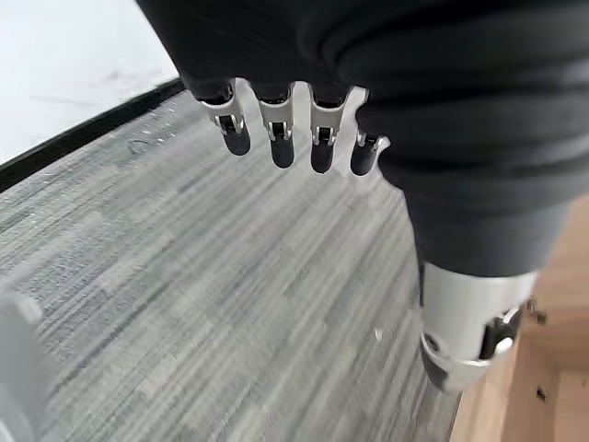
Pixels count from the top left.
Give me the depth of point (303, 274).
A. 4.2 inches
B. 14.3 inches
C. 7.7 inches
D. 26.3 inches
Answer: D.
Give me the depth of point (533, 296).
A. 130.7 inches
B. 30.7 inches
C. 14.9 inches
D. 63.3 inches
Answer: B.
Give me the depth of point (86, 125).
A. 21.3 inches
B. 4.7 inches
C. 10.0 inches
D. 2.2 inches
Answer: A.
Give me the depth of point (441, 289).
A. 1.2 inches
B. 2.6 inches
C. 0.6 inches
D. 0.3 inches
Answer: B.
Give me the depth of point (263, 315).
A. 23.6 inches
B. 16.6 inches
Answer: A.
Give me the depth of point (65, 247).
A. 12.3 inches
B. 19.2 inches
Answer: B.
